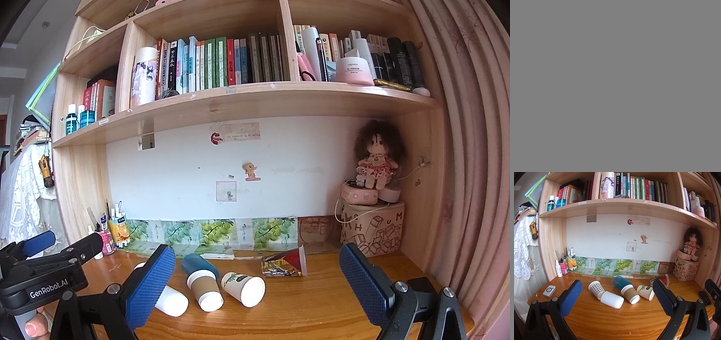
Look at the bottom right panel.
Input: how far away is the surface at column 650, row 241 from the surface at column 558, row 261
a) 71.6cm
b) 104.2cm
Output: a) 71.6cm
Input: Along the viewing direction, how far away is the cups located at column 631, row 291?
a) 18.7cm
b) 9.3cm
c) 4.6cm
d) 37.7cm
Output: d) 37.7cm
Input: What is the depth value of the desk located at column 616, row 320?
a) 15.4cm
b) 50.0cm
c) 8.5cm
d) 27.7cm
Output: d) 27.7cm
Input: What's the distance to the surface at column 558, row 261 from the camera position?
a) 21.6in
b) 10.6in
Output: a) 21.6in
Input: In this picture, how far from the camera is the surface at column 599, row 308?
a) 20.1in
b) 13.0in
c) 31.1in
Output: b) 13.0in
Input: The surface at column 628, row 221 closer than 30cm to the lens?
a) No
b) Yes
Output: a) No
